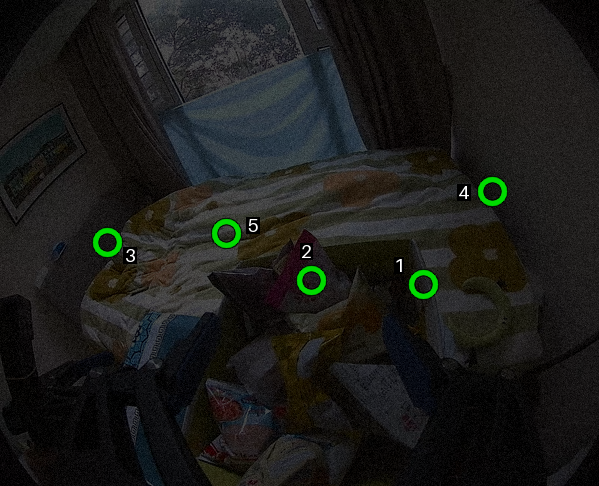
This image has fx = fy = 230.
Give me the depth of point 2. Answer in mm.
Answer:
About 252 mm from the camera.
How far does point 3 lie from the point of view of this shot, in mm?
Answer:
Somewhere near 1038 mm.
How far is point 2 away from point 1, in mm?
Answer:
Around 123 mm, point to point.
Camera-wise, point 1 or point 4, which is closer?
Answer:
Point 1, by the look of it.
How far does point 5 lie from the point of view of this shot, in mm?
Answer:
Maybe 907 mm.
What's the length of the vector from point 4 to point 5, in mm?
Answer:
About 1080 mm, straight-line.
